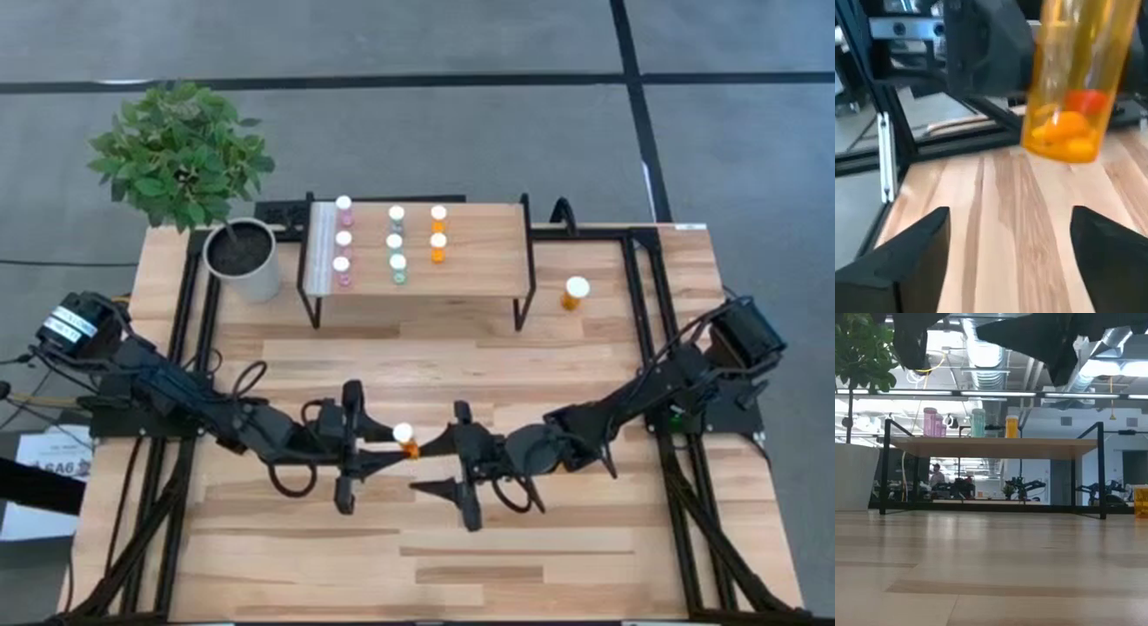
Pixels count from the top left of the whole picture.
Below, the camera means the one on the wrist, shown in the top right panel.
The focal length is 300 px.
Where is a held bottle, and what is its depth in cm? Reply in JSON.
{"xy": [1078, 83], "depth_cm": 7.3}
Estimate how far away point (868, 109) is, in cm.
379.4
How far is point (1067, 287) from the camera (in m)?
0.284
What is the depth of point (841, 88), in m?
3.758
